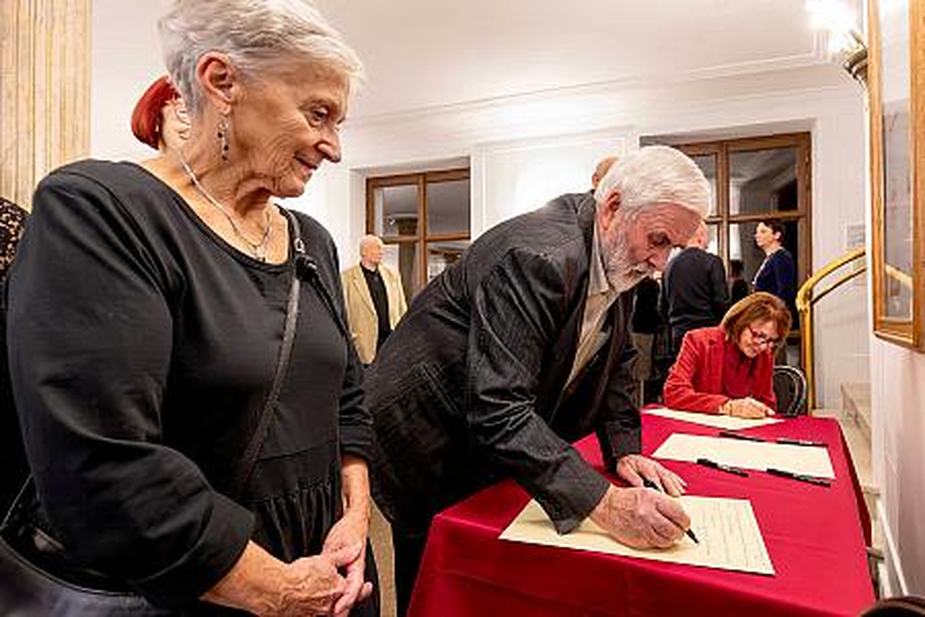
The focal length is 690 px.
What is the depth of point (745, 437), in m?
1.869
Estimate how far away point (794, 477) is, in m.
1.391
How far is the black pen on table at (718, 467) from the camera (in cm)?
144.9
